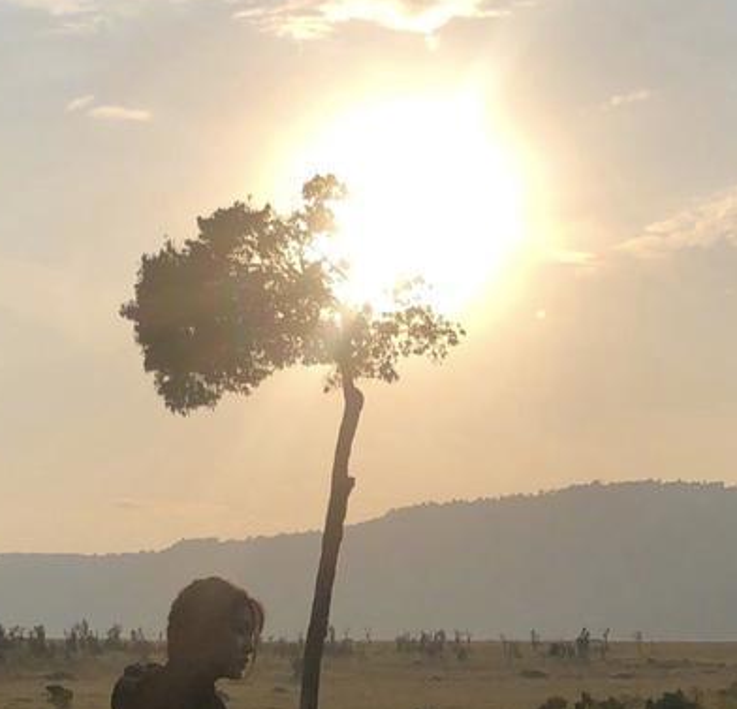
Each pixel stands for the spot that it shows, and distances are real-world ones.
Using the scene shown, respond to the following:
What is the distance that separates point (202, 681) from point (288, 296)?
57.3ft

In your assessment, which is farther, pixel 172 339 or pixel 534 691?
pixel 534 691

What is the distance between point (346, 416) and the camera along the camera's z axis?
23872mm

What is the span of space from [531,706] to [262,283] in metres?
41.6

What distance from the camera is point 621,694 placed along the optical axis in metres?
65.9

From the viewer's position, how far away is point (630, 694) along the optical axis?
2603 inches

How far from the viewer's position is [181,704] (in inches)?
253

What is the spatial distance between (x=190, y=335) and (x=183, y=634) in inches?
697

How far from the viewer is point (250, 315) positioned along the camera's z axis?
23751mm

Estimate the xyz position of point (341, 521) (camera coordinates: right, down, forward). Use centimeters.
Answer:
(-40, 248, 2279)

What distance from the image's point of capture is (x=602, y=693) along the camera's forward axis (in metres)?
70.8

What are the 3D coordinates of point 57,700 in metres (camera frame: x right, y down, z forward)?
(-10.80, 12.01, 53.58)

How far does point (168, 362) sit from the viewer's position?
24136 mm

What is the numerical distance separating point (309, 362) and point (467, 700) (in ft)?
150

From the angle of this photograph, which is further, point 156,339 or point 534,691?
point 534,691

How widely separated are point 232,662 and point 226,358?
17.6 m

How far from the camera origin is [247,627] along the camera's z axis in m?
6.54

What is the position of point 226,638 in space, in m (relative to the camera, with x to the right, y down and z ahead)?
(-0.60, 1.19, 6.47)

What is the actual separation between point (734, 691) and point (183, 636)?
55.5 metres

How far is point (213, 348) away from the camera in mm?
23982
